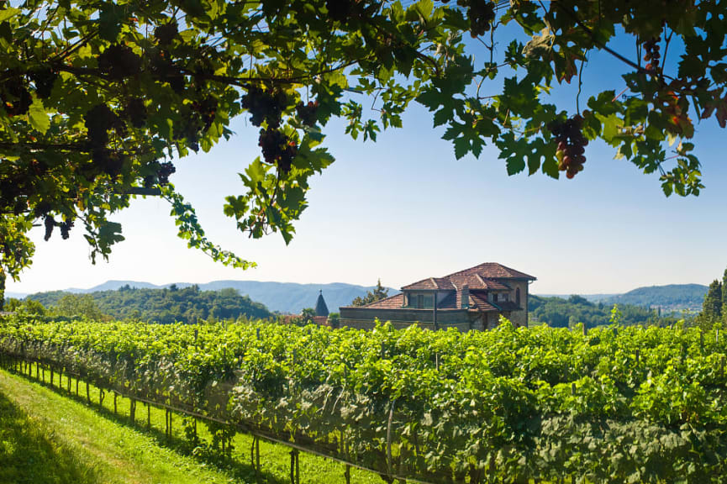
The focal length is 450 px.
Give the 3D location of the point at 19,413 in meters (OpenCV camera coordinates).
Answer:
(-5.24, 2.62, 6.79)

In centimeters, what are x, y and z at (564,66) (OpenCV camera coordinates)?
(58, -50, 128)

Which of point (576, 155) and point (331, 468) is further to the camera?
point (331, 468)

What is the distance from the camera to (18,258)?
14.7 feet

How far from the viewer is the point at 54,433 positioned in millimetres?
6465

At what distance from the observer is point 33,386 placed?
12.0 m

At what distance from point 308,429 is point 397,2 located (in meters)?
5.69

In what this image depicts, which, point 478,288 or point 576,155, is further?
point 478,288

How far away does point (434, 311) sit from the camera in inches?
971

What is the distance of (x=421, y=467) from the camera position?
191 inches

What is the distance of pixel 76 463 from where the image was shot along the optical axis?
5.40 meters

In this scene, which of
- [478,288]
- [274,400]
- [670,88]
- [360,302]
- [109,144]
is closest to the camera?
[670,88]

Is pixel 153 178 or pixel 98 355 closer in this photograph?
pixel 153 178

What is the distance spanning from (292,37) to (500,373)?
585 cm

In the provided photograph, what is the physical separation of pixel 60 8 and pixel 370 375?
15.0 feet

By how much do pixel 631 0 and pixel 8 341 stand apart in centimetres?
2062

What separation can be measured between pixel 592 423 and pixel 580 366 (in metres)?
2.40

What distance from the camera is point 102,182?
304 centimetres

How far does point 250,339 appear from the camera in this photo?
335 inches

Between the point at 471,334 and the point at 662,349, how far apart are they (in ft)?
11.6

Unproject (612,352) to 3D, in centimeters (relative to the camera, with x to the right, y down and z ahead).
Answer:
(423, 188, 758)

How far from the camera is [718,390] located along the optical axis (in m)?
5.08

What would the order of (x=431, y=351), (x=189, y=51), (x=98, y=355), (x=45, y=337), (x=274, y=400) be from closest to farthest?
1. (x=189, y=51)
2. (x=274, y=400)
3. (x=431, y=351)
4. (x=98, y=355)
5. (x=45, y=337)
